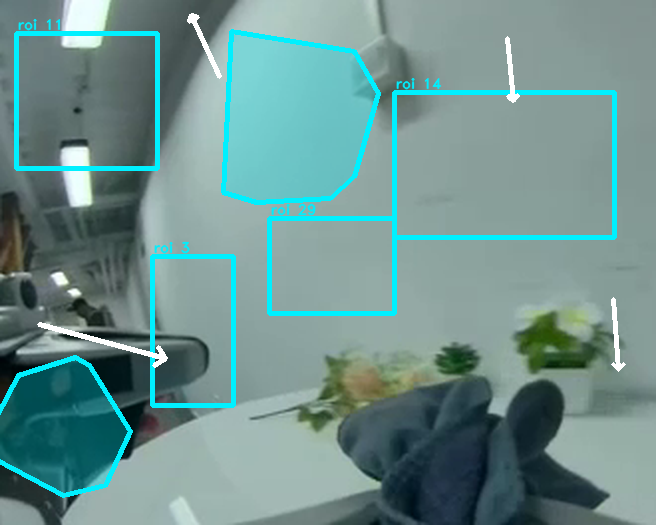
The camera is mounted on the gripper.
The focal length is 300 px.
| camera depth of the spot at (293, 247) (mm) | 835 |
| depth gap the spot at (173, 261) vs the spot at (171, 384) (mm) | 1951 |
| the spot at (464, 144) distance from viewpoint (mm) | 429 |
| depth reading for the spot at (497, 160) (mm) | 386 |
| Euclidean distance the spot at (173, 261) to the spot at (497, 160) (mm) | 2158 |
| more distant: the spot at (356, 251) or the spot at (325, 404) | spot at (356, 251) |
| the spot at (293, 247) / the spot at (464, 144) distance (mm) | 517 |
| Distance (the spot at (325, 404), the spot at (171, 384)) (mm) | 331 |
